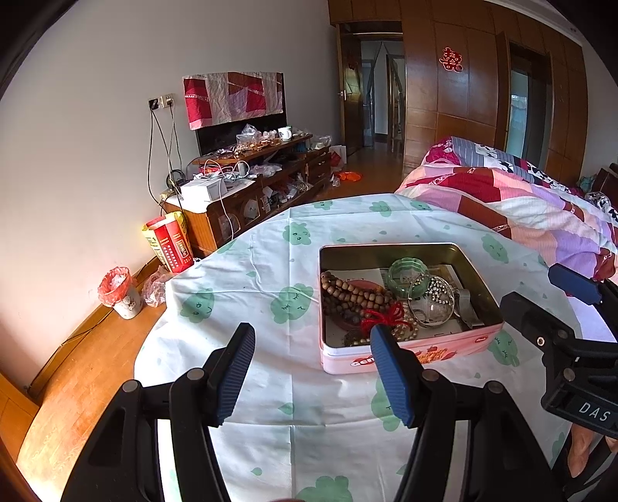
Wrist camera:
Tell me by how much the cluttered wooden TV cabinet seen at x=255, y=184 is farther from the camera than the table seen at x=270, y=270. Use a full sentence. Along the optical axis, the cluttered wooden TV cabinet seen at x=255, y=184 is offset behind the table seen at x=270, y=270 by 974 mm.
In this picture, how far from the camera is the small bin seen at x=120, y=290? Use a full sentence. The small bin seen at x=120, y=290 is at a depth of 901 mm.
Guess how far the open pink tin seen at x=456, y=351 is from the lens. Use a full sentence. The camera is separated from the open pink tin seen at x=456, y=351 by 197 mm.
How much depth separates the surface at x=112, y=214 from the surface at x=322, y=80? Use a full sentence. The depth of the surface at x=322, y=80 exceeds that of the surface at x=112, y=214 by 1186 mm.
